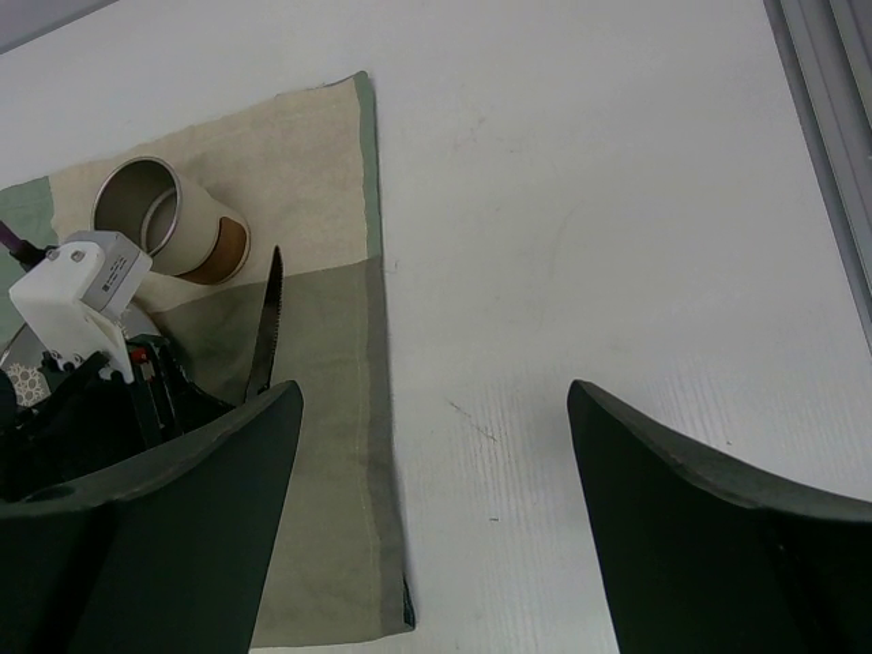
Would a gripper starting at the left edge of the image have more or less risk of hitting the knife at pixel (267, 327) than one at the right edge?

More

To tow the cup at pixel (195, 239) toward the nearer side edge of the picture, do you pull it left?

Yes

